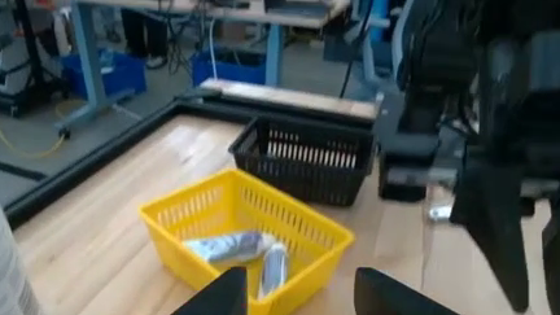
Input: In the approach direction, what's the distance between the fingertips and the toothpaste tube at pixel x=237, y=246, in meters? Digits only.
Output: 0.225
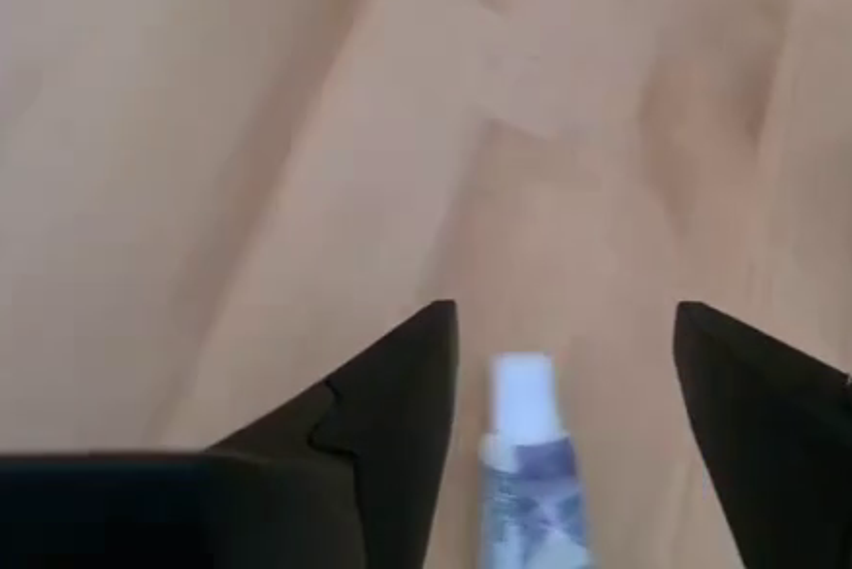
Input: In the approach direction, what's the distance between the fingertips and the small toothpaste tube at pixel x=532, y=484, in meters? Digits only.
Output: 0.031
